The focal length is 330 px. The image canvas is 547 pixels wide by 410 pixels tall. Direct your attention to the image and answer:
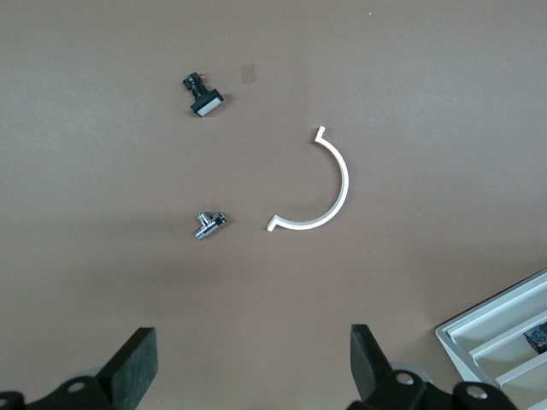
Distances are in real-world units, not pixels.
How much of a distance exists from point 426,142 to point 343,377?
0.459 meters

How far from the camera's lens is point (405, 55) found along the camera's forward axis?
1.746ft

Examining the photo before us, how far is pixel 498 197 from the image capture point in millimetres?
567

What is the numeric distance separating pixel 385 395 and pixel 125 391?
3.58 inches

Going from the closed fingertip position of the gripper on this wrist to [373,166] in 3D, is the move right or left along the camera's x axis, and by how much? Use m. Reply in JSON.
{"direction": "right", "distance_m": 0.175}

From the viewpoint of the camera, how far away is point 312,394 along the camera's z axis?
63.6cm

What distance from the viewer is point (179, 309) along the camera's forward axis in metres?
0.610

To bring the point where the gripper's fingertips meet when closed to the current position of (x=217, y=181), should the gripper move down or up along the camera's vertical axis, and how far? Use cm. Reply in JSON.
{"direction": "up", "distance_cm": 10.9}

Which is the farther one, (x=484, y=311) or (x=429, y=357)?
(x=429, y=357)

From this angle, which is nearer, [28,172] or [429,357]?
[28,172]

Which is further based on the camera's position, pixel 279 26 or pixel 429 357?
pixel 429 357

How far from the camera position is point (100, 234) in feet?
1.931

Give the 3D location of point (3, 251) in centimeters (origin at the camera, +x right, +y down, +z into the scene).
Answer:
(-49.4, 7.8, 59.6)

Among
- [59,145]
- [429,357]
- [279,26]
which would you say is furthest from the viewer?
[429,357]

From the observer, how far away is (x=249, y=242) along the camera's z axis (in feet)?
1.924

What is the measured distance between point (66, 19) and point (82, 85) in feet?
0.341

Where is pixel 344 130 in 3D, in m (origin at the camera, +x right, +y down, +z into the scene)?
(0.113, -0.131, 0.553)

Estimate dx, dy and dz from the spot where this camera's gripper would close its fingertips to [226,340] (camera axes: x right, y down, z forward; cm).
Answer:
(-8.2, 18.5, 45.5)

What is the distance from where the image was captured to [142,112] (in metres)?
0.553

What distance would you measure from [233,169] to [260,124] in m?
0.088

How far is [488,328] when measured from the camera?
1.891ft

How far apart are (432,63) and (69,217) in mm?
671

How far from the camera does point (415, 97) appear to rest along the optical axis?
0.543m

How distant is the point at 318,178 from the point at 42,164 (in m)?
0.478

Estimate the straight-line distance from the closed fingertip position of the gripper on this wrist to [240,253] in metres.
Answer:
0.429

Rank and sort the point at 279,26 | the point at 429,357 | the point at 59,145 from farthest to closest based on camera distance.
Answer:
the point at 429,357 → the point at 59,145 → the point at 279,26

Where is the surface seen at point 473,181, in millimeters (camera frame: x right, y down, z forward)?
(337, -47, 563)
